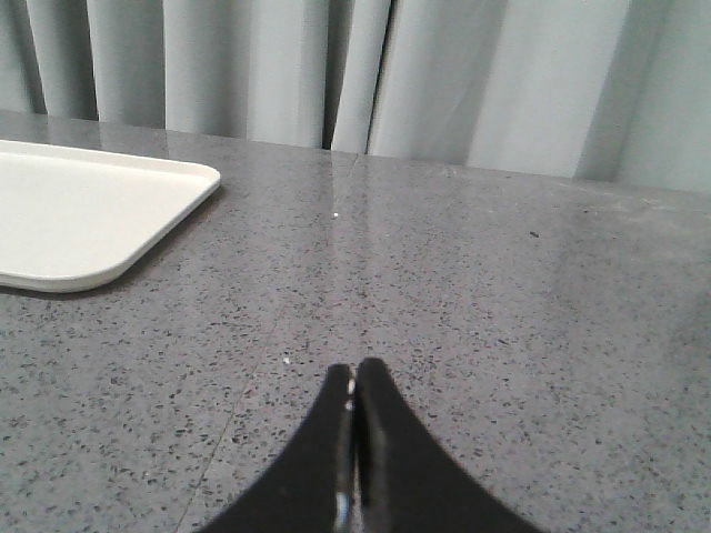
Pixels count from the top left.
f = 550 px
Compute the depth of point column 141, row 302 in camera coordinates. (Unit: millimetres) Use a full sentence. The camera sees point column 141, row 302 at a depth of 298 mm.
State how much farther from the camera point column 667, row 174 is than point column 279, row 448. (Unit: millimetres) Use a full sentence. Point column 667, row 174 sits deeper in the scene than point column 279, row 448, by 395 mm.
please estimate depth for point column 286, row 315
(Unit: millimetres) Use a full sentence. The camera's distance to point column 286, row 315 comes out to 298 mm.
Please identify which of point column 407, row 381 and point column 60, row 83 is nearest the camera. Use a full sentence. Looking at point column 407, row 381 and point column 60, row 83, what sits nearer the lens is point column 407, row 381.
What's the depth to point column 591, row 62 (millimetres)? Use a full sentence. The range from the camera to point column 591, row 62 is 557 mm.
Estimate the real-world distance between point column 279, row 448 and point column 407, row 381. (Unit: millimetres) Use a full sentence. Measured in 3D, the distance from point column 279, row 448 to point column 407, row 381 is 71 mm.
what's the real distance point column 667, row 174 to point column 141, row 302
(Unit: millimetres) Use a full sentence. Measured point to point, point column 667, row 174 and point column 141, row 302 are 567 mm apart.
